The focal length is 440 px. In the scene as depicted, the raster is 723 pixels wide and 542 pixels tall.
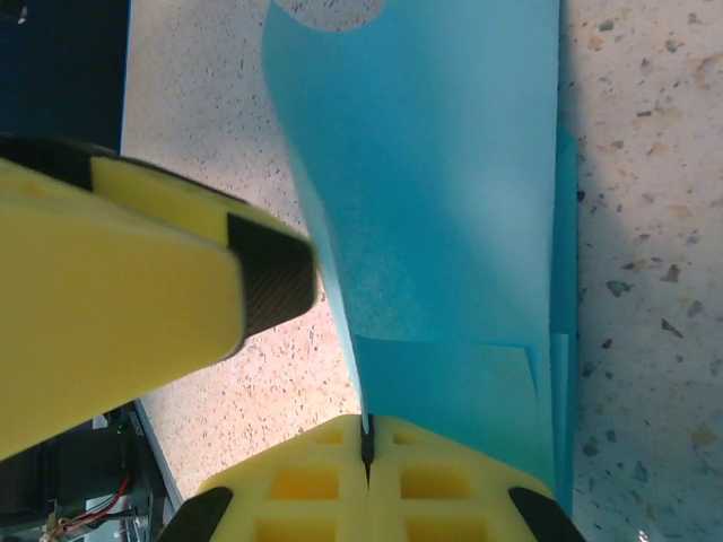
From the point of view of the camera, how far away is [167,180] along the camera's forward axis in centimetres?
11.5

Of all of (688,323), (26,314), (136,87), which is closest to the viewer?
(26,314)

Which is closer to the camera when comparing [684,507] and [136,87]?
[684,507]

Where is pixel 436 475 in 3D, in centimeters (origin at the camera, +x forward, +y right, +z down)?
(7.0, 1.2, 3.2)

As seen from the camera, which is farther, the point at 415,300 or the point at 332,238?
the point at 332,238

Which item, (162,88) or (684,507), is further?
(162,88)

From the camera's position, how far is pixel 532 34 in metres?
0.104

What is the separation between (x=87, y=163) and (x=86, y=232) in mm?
73

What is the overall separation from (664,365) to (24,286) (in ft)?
0.330

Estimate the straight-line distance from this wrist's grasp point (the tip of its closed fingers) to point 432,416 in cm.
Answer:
3.2

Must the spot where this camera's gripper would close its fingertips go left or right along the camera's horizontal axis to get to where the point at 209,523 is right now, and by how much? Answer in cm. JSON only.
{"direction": "left", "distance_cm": 2.0}

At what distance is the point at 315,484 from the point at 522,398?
5.5 centimetres

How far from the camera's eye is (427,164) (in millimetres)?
128

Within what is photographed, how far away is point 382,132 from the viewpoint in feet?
0.476

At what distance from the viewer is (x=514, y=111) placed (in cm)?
10.6

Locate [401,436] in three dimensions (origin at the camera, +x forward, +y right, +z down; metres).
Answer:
(0.080, 0.007, 0.029)

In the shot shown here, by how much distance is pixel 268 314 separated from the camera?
0.100m

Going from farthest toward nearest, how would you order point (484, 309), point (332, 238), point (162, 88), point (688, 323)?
point (162, 88)
point (332, 238)
point (484, 309)
point (688, 323)

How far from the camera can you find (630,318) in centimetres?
8.7

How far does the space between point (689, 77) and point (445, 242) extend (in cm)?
6.2

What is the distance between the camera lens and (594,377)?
0.092 metres

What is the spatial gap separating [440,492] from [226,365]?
0.682 feet

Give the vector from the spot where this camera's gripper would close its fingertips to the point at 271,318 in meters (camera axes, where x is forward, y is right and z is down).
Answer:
(0.007, -0.022, -0.025)

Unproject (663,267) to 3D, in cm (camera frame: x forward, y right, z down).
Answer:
(8.3, 5.7, -0.2)

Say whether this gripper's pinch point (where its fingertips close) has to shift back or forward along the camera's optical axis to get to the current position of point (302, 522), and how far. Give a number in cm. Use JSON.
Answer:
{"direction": "back", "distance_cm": 3.6}

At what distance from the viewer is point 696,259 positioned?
0.079m
